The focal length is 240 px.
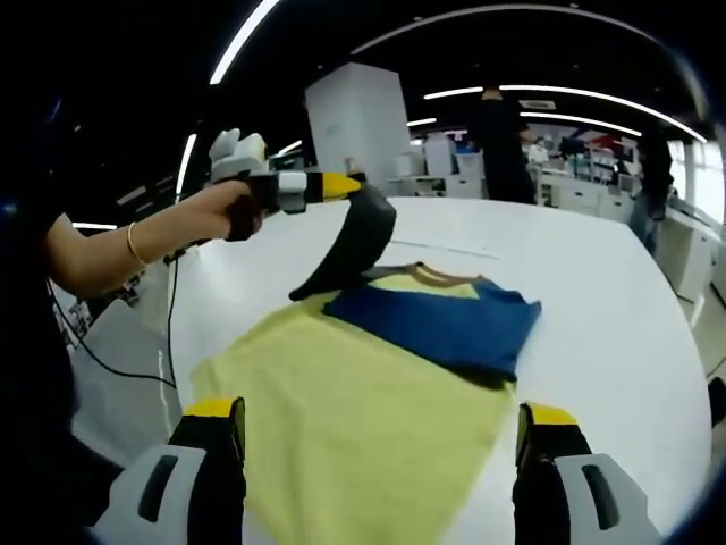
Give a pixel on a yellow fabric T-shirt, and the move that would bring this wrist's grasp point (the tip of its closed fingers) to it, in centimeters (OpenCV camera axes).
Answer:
[363,397], offset (-2.2, 5.3, 9.8)

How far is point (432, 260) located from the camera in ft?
1.558

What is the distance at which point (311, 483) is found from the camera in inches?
5.87

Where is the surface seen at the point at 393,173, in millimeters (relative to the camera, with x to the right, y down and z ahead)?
(254, -1620, 3027)

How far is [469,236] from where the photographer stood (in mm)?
549

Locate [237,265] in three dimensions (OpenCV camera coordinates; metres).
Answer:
(-0.467, -0.087, 0.722)

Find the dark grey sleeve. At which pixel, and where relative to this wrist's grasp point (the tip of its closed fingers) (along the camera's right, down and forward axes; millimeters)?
(357,239), offset (-32, -120, 166)

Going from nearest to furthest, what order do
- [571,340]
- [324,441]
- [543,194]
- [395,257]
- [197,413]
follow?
[197,413] → [324,441] → [571,340] → [395,257] → [543,194]

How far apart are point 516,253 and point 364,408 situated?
1.374 feet

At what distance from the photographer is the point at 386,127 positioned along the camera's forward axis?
9.356 ft

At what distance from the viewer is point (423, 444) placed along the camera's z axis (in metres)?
0.170

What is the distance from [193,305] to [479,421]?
2.224 feet

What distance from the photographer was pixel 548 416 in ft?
0.232

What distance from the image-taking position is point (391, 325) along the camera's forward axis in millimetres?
311

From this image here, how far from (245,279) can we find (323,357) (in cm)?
42.3

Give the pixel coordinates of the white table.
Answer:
(601, 307)

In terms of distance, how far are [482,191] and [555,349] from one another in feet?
7.563

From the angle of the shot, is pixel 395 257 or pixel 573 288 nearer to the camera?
pixel 573 288

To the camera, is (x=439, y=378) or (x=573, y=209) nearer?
(x=439, y=378)

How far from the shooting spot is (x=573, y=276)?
0.320 metres

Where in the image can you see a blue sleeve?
(437, 324)
